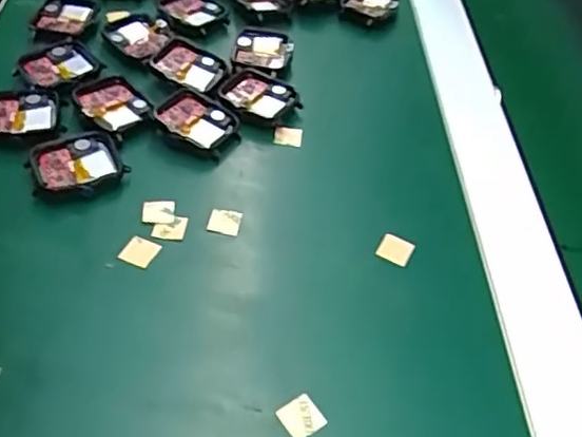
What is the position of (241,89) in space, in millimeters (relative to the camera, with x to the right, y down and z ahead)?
(-30, -79, 376)

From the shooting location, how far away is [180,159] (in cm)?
34.4

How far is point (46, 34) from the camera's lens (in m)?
0.39

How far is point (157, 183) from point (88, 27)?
139 mm

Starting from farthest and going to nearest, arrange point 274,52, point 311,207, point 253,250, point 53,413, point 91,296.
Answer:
point 274,52
point 311,207
point 253,250
point 91,296
point 53,413

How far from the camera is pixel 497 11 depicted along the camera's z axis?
671mm

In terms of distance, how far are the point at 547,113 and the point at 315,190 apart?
0.63m

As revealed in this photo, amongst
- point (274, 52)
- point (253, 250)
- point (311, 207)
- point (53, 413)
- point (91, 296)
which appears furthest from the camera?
point (274, 52)

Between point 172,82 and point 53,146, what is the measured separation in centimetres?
8.2

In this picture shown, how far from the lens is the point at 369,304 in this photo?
32.7 cm

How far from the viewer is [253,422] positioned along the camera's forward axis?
25.4cm

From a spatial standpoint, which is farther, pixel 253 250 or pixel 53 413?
pixel 253 250

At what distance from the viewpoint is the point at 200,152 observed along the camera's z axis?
0.34m

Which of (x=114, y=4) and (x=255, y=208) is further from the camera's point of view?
(x=114, y=4)

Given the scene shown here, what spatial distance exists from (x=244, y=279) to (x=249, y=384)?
2.11 inches

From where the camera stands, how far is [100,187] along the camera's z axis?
31.5 cm

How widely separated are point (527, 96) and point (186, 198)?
2.106 feet

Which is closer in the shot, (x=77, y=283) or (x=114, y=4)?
(x=77, y=283)

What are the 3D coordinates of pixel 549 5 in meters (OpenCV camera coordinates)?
(0.321, -0.264, 0.759)

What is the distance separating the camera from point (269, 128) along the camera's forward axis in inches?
14.35

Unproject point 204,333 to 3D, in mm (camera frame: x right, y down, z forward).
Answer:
(-39, 51, 275)

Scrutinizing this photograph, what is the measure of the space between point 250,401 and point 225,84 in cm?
20.0

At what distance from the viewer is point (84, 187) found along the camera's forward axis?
1.020 feet
